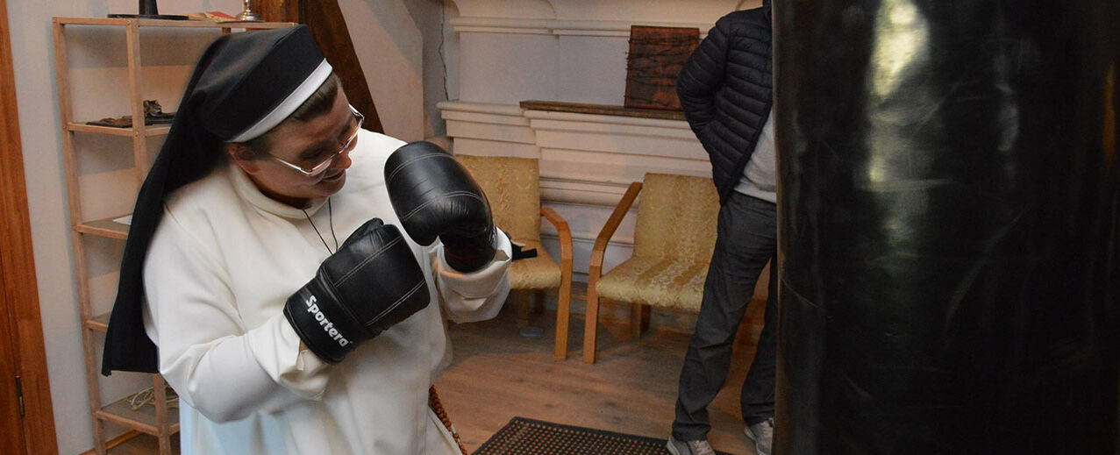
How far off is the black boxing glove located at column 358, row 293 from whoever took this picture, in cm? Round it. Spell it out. two hundred fifty-five centimetres
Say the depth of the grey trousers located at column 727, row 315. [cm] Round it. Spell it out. four hundred forty-one centimetres
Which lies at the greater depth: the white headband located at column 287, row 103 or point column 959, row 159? the white headband located at column 287, row 103
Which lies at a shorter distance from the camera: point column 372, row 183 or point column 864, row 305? point column 864, row 305
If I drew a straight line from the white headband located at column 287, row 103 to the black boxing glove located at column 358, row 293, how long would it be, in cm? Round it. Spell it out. thirty-six centimetres
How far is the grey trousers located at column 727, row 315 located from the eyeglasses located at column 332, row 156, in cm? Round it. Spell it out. two hundred nine centimetres
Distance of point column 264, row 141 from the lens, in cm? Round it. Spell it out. two hundred fifty-five centimetres
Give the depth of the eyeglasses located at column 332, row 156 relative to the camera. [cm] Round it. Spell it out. two hundred fifty-eight centimetres
